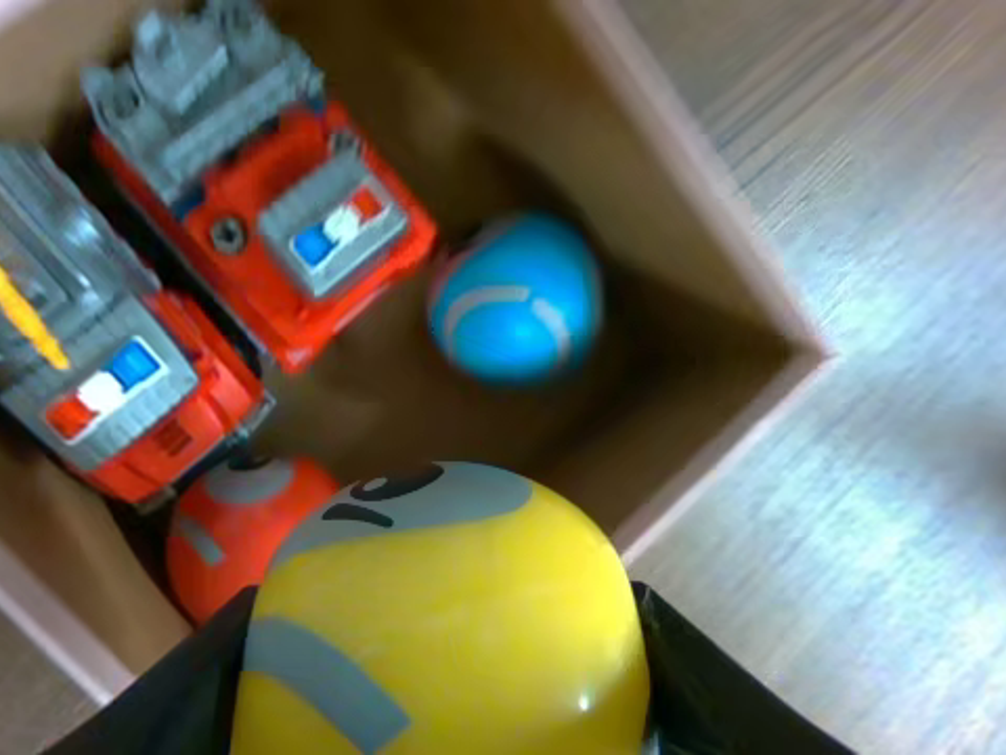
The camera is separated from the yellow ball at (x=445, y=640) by 7.2 cm.
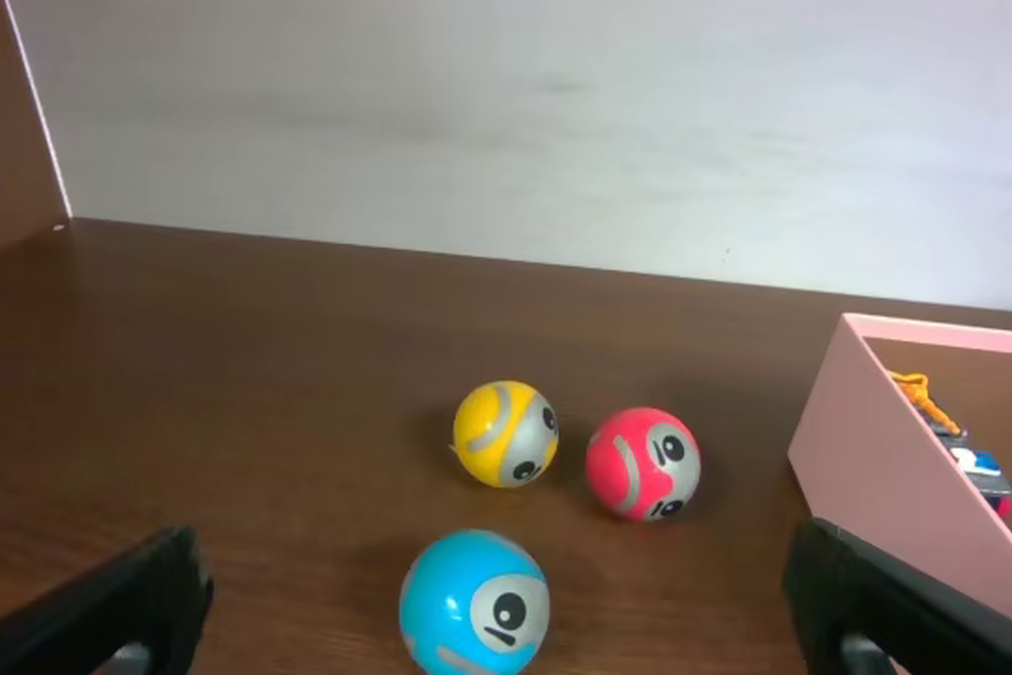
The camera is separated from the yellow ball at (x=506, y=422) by 32.1 cm.
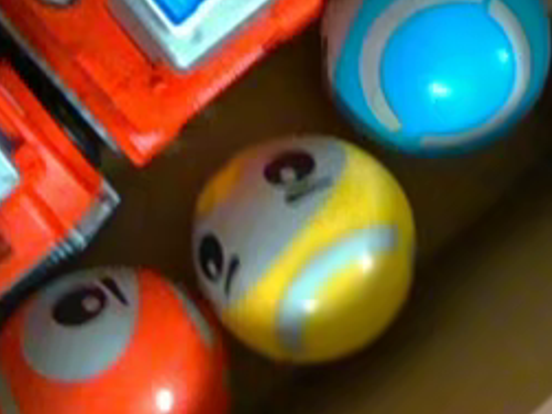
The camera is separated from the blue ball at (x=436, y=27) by 16.5 cm.
